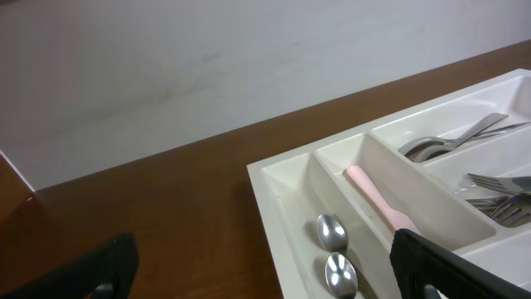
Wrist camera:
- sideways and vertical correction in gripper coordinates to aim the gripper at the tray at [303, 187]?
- Right 0.05m / down 0.14m.
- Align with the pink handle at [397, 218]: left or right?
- Right.
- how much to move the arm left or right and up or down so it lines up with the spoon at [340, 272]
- Right 0.06m / down 0.12m.
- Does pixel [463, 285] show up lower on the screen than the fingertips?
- Yes.
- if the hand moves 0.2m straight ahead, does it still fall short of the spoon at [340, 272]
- No.
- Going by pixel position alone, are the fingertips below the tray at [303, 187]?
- Yes.
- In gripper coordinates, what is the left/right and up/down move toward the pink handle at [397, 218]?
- Right 0.14m / down 0.12m.
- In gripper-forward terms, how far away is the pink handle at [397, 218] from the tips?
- 0.16m.
